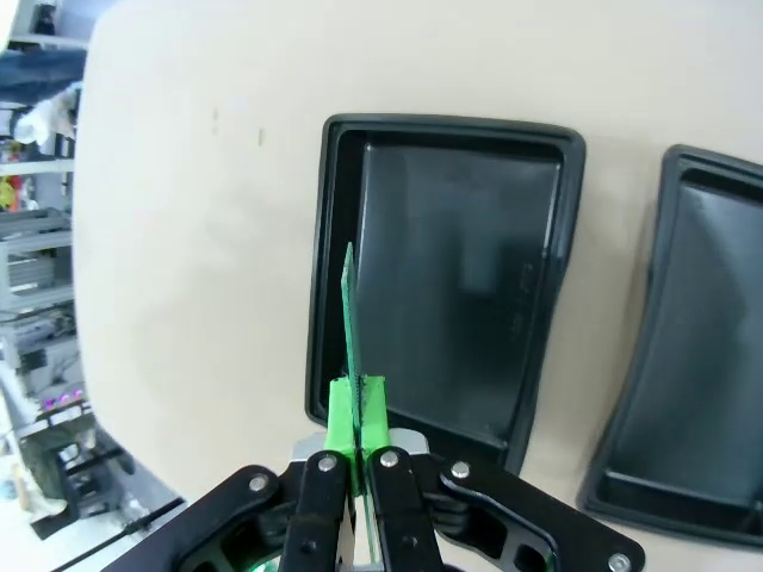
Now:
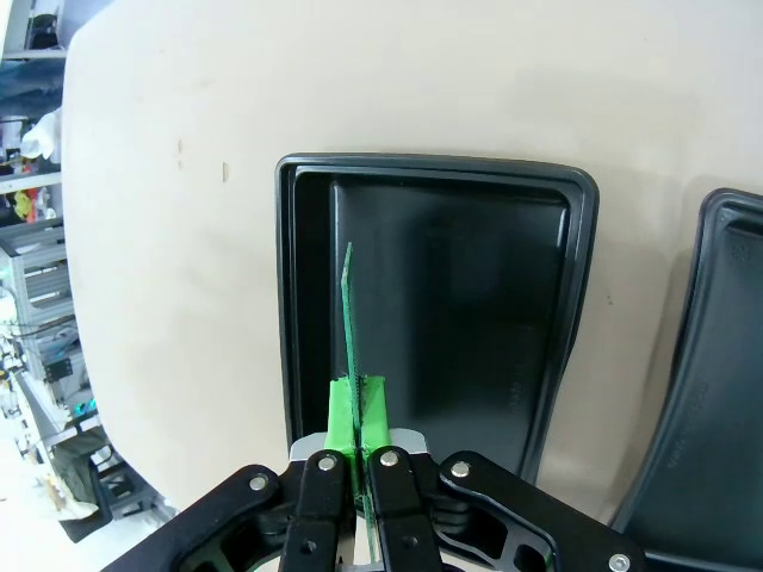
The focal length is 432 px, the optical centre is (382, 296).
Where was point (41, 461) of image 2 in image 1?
[10, 452]
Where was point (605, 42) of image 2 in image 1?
[592, 44]
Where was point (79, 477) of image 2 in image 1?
[48, 472]
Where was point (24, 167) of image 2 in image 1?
[12, 155]
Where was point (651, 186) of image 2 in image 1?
[625, 151]
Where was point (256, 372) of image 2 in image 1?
[273, 321]
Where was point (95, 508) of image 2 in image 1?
[65, 504]
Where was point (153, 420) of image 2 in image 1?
[150, 384]
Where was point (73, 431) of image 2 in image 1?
[43, 424]
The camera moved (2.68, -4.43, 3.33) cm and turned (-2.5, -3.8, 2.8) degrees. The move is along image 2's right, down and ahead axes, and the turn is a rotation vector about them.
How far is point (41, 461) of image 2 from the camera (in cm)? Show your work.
In image 1: (10, 452)
Lens distortion: too large to triangulate
Depth by eye ≈ 152.5 cm
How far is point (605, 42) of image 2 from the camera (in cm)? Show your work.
In image 1: (592, 44)
Lens distortion: too large to triangulate
Depth by eye ≈ 13.2 cm
